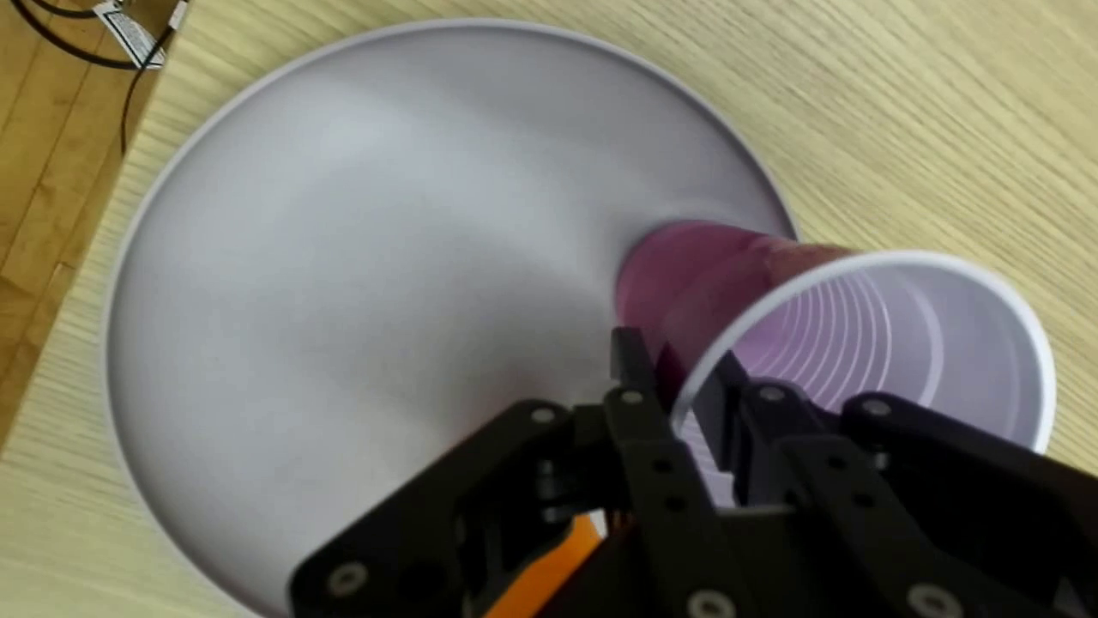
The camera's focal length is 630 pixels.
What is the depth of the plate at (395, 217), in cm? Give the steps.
Real size: about 23.8 cm
Opposite edges: (121, 453), (666, 74)
Size in pixels = sqrt((666 - 121)^2 + (453 - 74)^2) = 664 px
Depth = focal length * real size / size in pixels = 630 * 23.8 / 664 = 22.6 cm
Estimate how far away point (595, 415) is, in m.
0.131
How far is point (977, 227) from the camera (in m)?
0.262
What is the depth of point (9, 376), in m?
0.884
